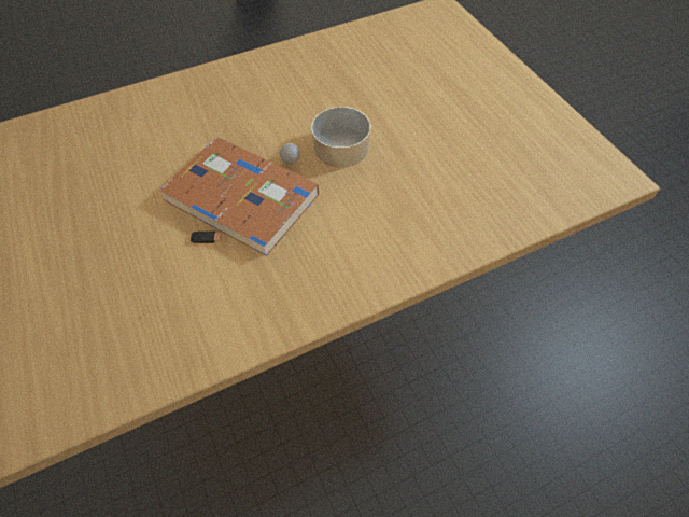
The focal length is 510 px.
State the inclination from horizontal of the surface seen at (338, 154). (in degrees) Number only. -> 88
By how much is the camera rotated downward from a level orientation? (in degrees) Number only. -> 56
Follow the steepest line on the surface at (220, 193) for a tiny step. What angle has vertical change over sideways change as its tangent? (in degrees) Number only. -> 0
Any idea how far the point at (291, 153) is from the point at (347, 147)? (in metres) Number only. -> 0.10
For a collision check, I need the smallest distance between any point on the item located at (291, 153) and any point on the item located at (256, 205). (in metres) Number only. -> 0.02
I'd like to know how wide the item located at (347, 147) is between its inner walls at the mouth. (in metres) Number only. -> 0.11
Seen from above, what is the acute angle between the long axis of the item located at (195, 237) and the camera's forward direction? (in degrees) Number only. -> 90
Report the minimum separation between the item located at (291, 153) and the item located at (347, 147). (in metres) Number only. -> 0.03
